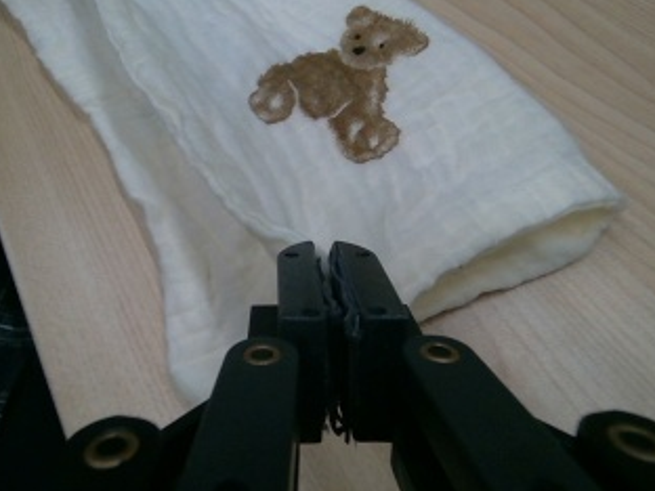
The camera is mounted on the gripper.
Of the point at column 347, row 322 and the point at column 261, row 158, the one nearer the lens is the point at column 347, row 322.
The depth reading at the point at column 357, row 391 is 0.076 m.
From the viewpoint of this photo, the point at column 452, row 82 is 0.177 m away.
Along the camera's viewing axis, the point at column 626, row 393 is 0.134 m out.
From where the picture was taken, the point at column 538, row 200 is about 0.136 m away.
